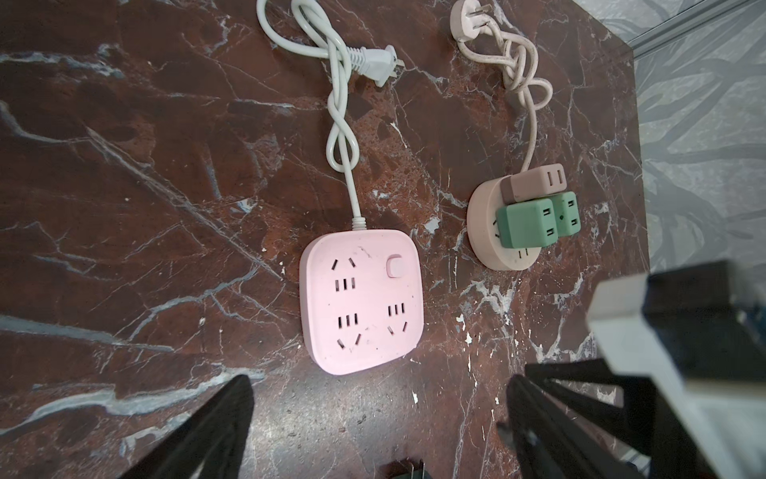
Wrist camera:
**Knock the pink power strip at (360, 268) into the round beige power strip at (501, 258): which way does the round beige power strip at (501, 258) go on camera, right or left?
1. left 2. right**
2

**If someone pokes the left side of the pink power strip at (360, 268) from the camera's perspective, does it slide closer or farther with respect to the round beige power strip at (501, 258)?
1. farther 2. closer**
2

